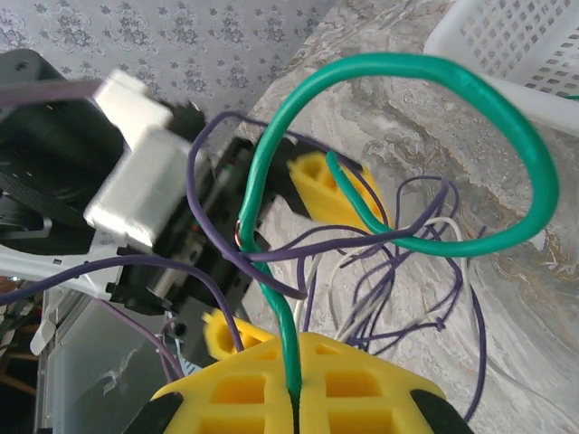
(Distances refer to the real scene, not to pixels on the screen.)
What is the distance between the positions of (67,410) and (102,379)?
125mm

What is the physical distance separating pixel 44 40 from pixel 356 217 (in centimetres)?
59.9

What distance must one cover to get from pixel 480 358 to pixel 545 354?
0.045 m

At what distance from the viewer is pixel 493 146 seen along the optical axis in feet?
1.157

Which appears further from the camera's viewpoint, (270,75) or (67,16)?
(270,75)

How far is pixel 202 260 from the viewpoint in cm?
19.0

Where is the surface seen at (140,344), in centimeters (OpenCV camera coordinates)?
(-26.2, 22.3, 61.4)

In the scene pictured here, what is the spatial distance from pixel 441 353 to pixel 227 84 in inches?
23.87

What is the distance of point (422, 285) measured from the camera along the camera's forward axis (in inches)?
13.61

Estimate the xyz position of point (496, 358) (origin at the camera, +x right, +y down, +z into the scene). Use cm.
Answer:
(16.7, 11.5, 28.5)

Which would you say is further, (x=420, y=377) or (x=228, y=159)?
(x=228, y=159)

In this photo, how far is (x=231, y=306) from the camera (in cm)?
21.2

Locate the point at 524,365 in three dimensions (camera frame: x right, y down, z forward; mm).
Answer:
(181, 115, 271)

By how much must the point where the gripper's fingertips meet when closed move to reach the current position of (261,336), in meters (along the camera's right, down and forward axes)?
(-0.015, 0.019, 0.067)

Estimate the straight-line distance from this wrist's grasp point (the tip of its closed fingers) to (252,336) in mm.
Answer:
72

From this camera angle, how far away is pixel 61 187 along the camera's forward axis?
0.187 meters

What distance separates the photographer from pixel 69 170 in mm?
182

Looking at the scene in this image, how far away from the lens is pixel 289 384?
2.58 inches

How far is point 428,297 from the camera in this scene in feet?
1.108

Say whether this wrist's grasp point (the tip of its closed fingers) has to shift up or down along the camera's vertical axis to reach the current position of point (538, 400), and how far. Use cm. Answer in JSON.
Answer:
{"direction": "down", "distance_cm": 10.0}

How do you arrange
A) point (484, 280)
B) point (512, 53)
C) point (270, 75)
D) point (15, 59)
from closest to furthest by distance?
point (15, 59), point (484, 280), point (512, 53), point (270, 75)

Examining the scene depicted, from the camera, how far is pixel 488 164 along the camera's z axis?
1.148 ft

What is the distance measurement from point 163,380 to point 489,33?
609 millimetres

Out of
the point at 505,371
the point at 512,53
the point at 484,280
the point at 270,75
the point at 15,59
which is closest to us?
the point at 15,59

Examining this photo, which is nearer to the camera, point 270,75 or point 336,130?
point 336,130

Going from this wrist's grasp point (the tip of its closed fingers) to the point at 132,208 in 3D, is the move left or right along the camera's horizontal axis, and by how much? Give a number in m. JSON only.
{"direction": "left", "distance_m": 0.056}

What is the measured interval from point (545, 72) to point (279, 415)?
0.416 metres
